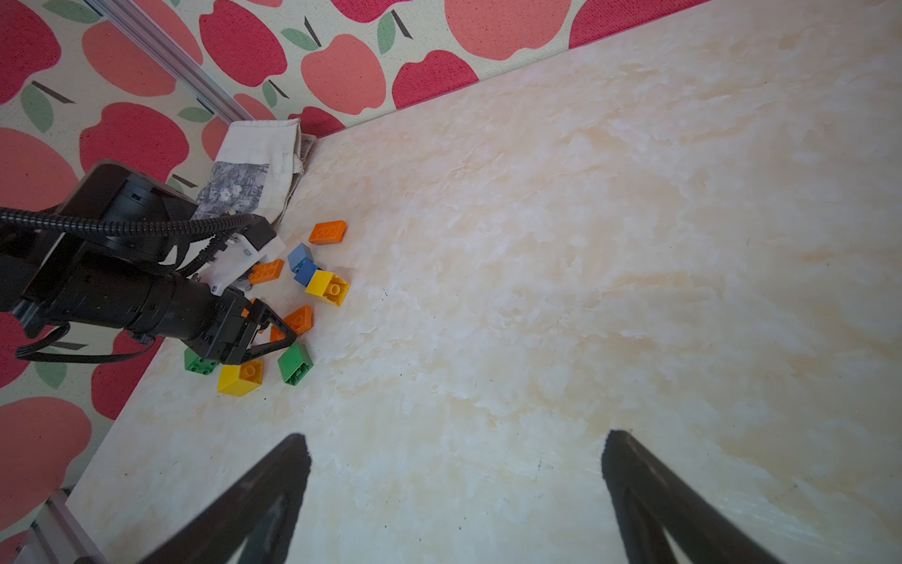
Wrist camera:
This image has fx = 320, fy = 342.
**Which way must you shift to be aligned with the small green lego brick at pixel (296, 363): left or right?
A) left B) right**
A) left

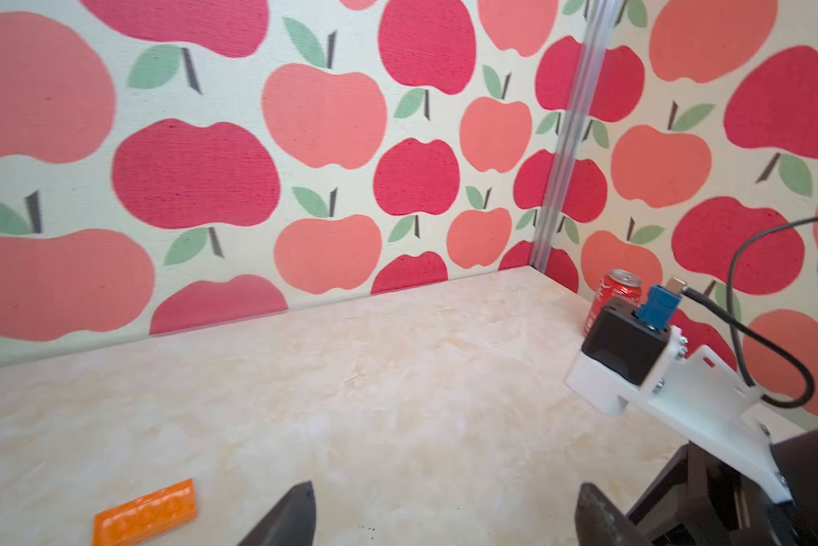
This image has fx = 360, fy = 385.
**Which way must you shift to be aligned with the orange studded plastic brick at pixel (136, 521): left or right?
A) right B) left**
B) left

